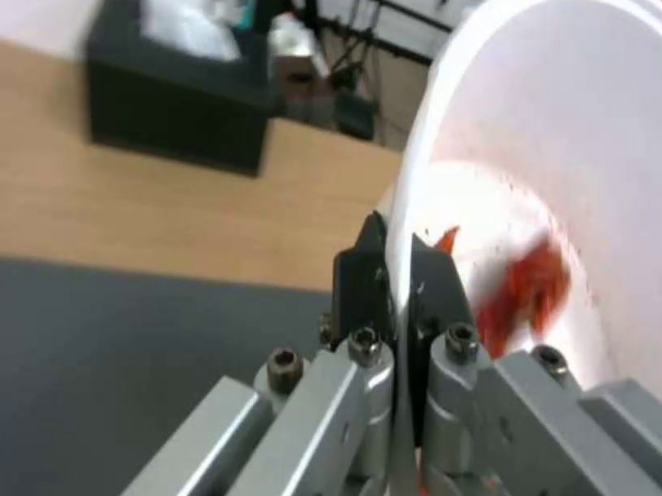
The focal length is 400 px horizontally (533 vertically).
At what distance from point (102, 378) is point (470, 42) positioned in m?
0.358

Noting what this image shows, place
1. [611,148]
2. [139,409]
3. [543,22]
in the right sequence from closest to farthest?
[543,22]
[611,148]
[139,409]

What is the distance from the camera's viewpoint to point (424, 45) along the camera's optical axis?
2.918 m

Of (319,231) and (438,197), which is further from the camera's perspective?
(319,231)

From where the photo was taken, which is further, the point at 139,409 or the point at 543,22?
the point at 139,409

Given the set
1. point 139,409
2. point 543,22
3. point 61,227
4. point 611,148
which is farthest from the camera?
point 61,227

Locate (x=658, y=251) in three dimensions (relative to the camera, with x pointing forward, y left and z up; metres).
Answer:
(0.207, -0.181, -0.002)

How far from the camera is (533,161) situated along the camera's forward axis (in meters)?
0.217

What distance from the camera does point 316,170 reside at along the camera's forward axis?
610 mm

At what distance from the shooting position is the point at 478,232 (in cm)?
21.3

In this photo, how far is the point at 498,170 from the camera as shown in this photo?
0.218 meters

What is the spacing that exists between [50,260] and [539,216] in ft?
1.417

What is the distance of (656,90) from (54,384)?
44.4 cm

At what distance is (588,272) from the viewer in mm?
229

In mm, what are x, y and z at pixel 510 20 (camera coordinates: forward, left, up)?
(150, -70, 67)

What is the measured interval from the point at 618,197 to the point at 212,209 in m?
0.420

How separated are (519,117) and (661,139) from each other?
0.073m

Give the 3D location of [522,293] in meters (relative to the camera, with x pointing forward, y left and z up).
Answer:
(0.207, -0.103, -0.018)

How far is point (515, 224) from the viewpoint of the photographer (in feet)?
0.720

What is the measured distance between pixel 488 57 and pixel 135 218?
41.0 cm

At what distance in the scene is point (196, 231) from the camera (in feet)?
1.552

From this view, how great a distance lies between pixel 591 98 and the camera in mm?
193

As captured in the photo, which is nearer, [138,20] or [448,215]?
[448,215]
